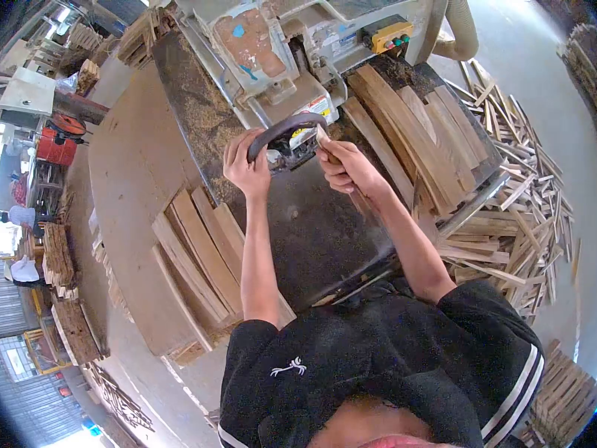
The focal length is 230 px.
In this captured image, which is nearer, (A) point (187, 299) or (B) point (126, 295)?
(A) point (187, 299)

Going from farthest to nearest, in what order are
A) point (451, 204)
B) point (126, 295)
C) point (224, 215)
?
1. point (126, 295)
2. point (224, 215)
3. point (451, 204)

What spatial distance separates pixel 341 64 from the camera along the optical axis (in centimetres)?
53.8

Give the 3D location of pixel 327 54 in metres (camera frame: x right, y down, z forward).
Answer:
(0.076, -0.451, 0.486)

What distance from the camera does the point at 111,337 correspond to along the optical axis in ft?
6.531

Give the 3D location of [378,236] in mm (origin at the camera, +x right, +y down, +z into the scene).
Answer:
(225, 35, 622)

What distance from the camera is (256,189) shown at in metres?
0.419

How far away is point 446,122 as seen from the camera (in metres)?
0.519

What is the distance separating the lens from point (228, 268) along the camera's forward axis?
2.334 ft

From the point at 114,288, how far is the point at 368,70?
224.0cm

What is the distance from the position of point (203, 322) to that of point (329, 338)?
635mm

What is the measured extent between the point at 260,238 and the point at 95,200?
125.1 centimetres

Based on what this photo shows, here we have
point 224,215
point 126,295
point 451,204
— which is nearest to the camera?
point 451,204

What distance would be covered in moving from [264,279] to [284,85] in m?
0.418

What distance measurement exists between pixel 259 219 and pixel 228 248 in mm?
325

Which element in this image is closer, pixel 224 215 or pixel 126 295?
pixel 224 215

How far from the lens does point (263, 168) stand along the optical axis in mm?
404

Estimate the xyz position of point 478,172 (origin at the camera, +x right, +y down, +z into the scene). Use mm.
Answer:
(536, -148, 513)

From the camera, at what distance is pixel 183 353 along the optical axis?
0.822 meters

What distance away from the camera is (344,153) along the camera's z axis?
370 millimetres

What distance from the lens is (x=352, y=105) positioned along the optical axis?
59.8cm

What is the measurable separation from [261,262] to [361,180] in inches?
9.31
